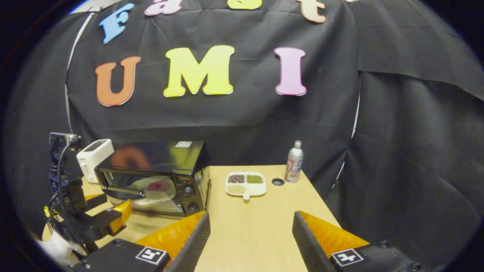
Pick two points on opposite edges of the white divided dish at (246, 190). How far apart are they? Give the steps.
Actual size ~ 15.6 cm
Opposite edges: (225, 186), (266, 186)
Apparent size = 266 - 225 = 41 px
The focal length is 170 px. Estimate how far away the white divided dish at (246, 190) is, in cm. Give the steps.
Depth = focal length * actual size / apparent size = 170 * 15.6 / 41 = 64.7 cm
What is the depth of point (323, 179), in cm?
96.3
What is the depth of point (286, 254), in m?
0.34
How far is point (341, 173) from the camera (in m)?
0.93
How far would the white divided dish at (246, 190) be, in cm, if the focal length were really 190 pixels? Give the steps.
Depth = focal length * actual size / apparent size = 190 * 15.6 / 41 = 72.3 cm
